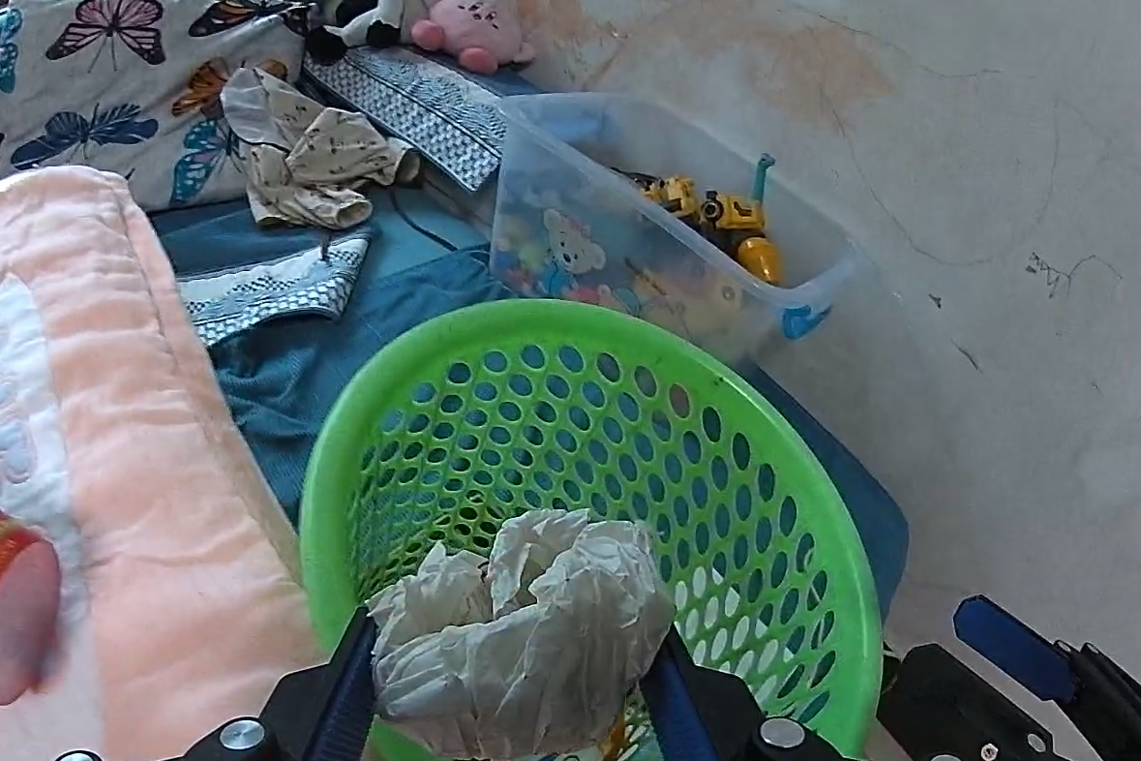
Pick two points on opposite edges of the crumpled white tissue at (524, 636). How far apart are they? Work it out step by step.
Physical size ~ 5.5 cm
Edges: (376, 642), (668, 631)
Size in the image = sqrt((668 - 376)**2 + (642 - 631)**2) = 292 px
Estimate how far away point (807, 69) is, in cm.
58.9
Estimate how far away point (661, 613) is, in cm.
10.8
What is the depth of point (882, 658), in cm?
23.6
